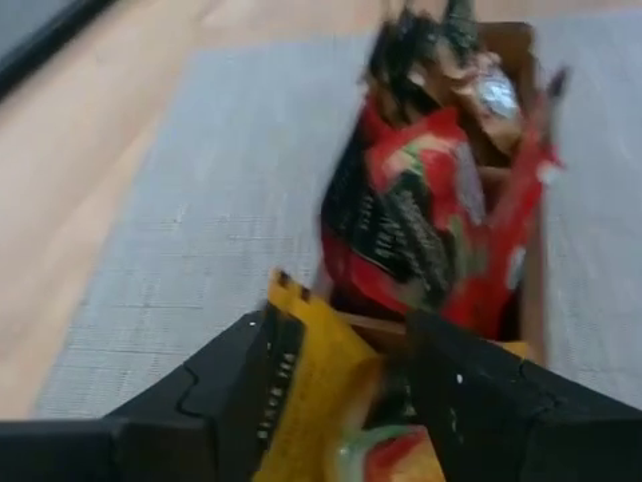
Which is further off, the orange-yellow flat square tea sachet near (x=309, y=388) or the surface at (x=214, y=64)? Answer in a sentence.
Looking at the orange-yellow flat square tea sachet near (x=309, y=388) and the surface at (x=214, y=64), the one further back is the surface at (x=214, y=64).
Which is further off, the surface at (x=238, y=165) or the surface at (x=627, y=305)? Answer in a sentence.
Looking at the surface at (x=238, y=165) and the surface at (x=627, y=305), the one further back is the surface at (x=238, y=165).
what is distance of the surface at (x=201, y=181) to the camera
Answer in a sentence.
The camera is separated from the surface at (x=201, y=181) by 27.1 centimeters.
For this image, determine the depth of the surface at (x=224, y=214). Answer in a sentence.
From the viewpoint of this photo, the surface at (x=224, y=214) is 25.3 centimeters away.
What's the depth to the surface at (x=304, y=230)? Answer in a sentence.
Measured from the camera, the surface at (x=304, y=230) is 23.9 centimeters away.
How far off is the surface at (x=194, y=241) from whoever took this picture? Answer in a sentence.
Along the camera's viewing axis, the surface at (x=194, y=241) is 24.4 centimeters out.
